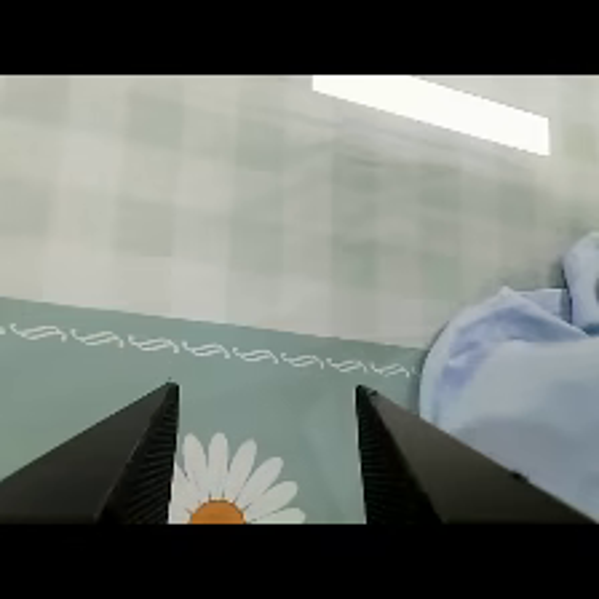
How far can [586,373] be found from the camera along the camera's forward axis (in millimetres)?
530

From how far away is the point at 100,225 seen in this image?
0.413 m

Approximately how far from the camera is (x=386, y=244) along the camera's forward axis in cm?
49.0

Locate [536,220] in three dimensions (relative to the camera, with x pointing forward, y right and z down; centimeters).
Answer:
(55.1, 22.1, -7.7)

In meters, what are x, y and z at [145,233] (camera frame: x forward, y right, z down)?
(0.423, -0.088, -0.050)

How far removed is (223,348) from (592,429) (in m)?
0.312

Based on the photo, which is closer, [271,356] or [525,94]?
[271,356]

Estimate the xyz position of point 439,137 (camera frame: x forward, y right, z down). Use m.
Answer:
(0.535, 0.134, -0.144)

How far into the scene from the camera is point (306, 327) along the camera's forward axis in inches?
17.66

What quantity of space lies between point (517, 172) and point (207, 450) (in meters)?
0.362

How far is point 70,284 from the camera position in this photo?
0.398 meters

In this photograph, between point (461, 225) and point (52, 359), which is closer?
point (52, 359)

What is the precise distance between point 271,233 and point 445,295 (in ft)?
0.481

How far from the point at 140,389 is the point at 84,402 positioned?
3.4 centimetres

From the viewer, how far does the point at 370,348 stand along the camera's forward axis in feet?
1.518

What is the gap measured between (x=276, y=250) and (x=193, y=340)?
0.297ft

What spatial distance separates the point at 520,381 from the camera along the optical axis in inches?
19.84

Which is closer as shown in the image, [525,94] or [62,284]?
[62,284]

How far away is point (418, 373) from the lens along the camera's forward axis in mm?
473

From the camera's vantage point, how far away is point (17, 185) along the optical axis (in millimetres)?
400

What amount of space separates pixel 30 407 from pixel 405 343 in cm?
26.0
